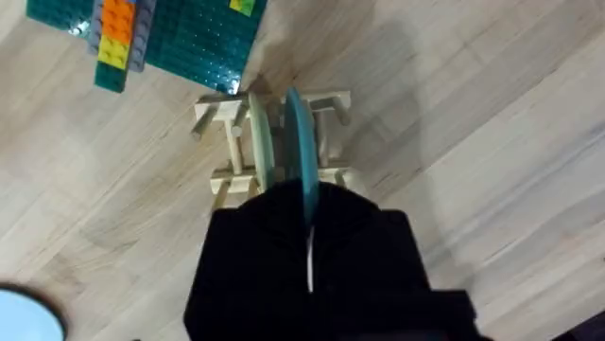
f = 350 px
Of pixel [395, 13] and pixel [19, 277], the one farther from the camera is pixel [19, 277].
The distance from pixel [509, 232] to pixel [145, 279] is 386 millimeters.
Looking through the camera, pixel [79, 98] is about 284 millimeters away.
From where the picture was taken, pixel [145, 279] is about 362 millimeters away.
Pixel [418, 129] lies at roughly 310 millimeters from the camera.
